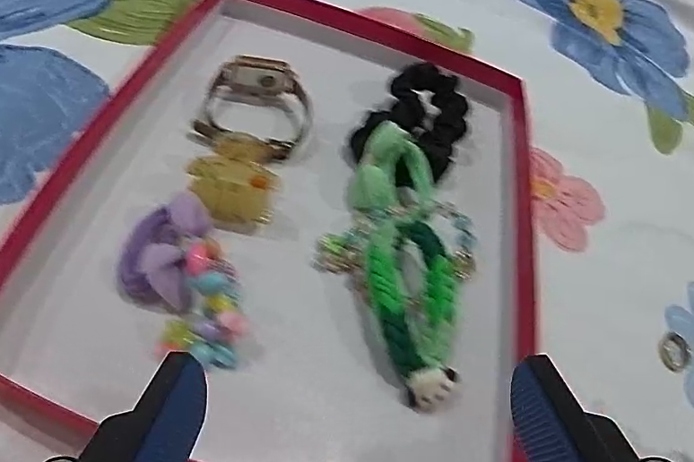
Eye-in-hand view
Q: If the photo were rotated 90 degrees clockwise, would the black scrunchie appear below or above the yellow bear-shaped clip?
A: below
Q: Taking x as the pixel column, increasing rightward, which object would argmin over x return: the yellow bear-shaped clip or the black scrunchie?
A: the yellow bear-shaped clip
